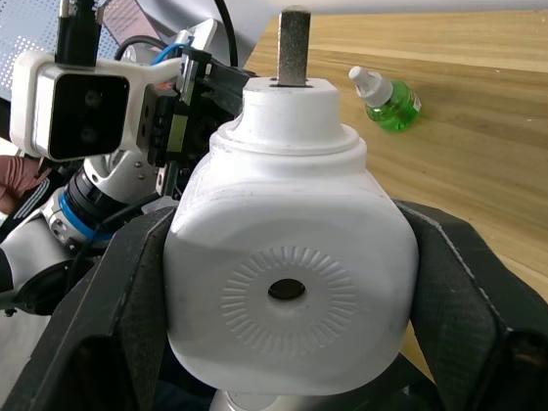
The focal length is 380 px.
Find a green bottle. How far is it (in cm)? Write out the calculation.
Location: (391, 105)
Opposite edges: (366, 112), (396, 81)
Apparent size = sqrt((396 - 366)**2 + (112 - 81)**2) = 43 px
Physical size ~ 3.9 cm
Depth = focal length * physical size / apparent size = 380 * 3.9 / 43 = 34.5 cm
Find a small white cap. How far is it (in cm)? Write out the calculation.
Location: (374, 88)
Opposite edges: (353, 67), (387, 101)
Apparent size = sqrt((387 - 353)**2 + (101 - 67)**2) = 48 px
Physical size ~ 4.5 cm
Depth = focal length * physical size / apparent size = 380 * 4.5 / 48 = 35.6 cm
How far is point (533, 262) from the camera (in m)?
0.260
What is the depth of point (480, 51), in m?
0.338
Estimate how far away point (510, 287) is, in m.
0.062
